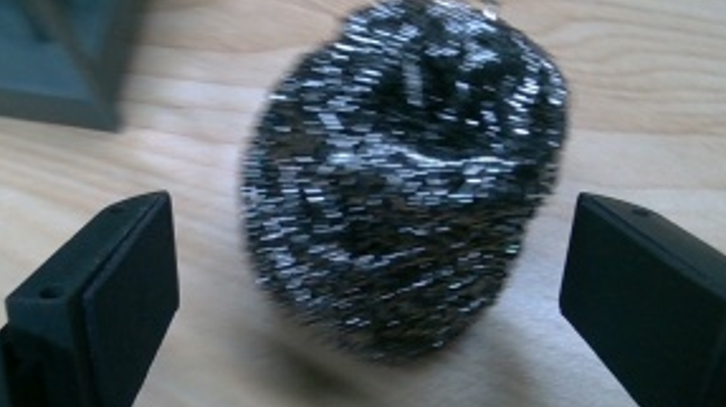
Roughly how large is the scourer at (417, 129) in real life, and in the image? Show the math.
True size: about 6.3 cm
Endpoints: (316, 327), (480, 7)
Size in the image = sqrt((480 - 316)^2 + (327 - 7)^2) = 360 px
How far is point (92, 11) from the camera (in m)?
0.137
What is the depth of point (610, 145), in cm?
13.9
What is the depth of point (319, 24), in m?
0.163
